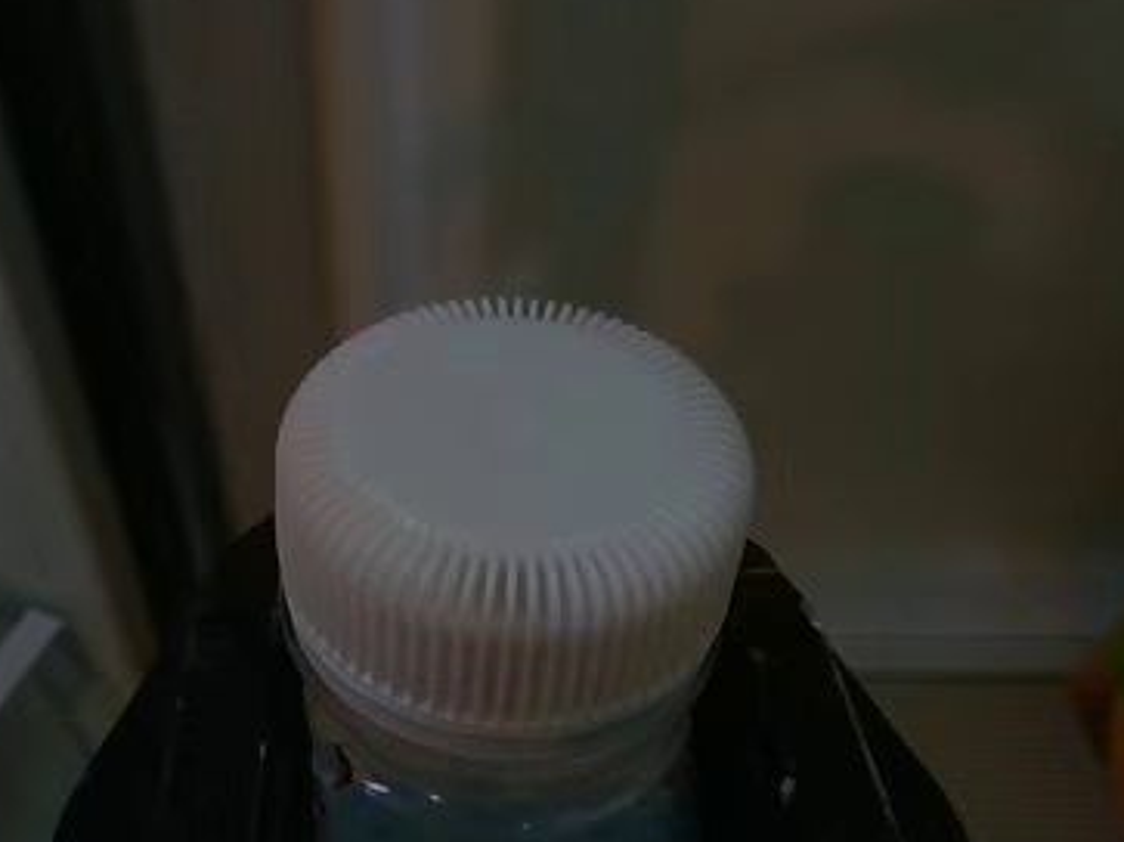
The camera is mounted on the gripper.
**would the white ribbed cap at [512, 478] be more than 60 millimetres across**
no

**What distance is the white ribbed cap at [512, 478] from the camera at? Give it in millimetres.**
Approximately 70 millimetres.

